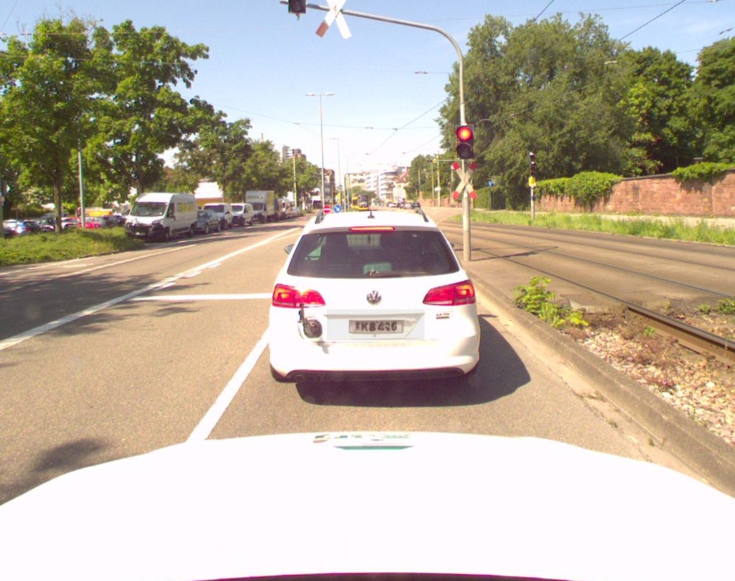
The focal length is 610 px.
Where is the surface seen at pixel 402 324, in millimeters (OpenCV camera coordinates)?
(241, 218, 4496)

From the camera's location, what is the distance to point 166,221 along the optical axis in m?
30.3

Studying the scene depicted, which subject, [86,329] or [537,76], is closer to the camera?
[86,329]

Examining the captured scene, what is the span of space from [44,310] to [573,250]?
38.4 ft

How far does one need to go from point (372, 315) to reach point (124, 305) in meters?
6.15

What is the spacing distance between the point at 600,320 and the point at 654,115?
77656mm

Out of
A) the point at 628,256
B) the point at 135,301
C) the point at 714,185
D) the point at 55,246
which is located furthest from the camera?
the point at 714,185

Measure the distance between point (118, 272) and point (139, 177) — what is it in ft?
71.1

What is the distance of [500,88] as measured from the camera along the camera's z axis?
52900mm

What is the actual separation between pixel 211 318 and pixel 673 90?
81510 mm

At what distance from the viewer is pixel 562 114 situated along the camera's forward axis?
4939 centimetres

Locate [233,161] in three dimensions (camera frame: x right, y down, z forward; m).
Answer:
(-11.86, -11.32, 52.84)

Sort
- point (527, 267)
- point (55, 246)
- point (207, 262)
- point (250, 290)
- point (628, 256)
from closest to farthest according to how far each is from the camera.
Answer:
point (250, 290), point (527, 267), point (628, 256), point (207, 262), point (55, 246)

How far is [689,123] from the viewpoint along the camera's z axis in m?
73.8

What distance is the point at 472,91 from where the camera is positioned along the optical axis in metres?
52.8

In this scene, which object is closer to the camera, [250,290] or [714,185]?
[250,290]

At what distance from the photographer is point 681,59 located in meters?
74.3

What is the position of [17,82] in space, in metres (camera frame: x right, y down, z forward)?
(-13.58, -7.95, 22.56)

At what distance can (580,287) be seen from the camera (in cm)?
920

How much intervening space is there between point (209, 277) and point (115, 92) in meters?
22.3

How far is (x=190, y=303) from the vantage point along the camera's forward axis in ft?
31.7

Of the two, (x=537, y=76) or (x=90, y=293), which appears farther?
(x=537, y=76)

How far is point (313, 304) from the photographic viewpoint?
16.0ft
